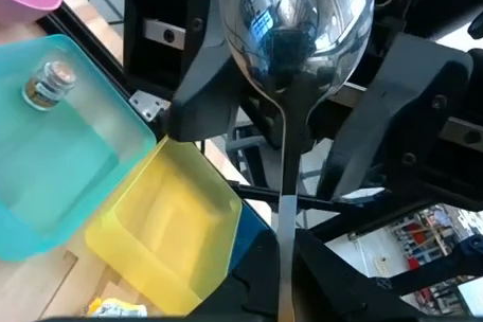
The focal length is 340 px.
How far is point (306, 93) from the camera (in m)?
0.094
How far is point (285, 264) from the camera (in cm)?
9.2
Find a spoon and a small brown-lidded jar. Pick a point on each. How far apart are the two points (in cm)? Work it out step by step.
Spoon: at (297, 30), depth ≈ 8.9 cm
Small brown-lidded jar: at (50, 84), depth ≈ 40.9 cm
Offset in the image plane ≈ 26.6 cm
Depth offset = 40.9 - 8.9 = 32.0 cm
Distance = √(offset in the image plane² + depth offset²) = √(26.6² + 32.0²) = 41.6 cm
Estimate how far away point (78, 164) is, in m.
0.447
